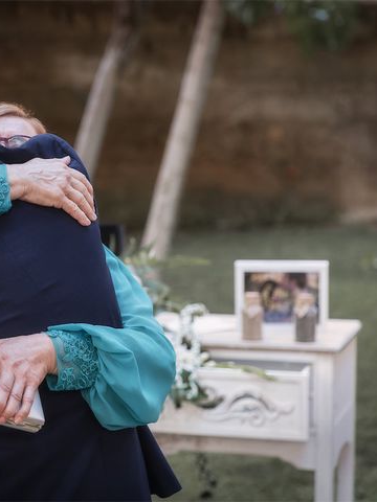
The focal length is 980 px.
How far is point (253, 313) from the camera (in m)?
3.613
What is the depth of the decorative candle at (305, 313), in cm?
354.7
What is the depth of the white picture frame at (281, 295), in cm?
379.7
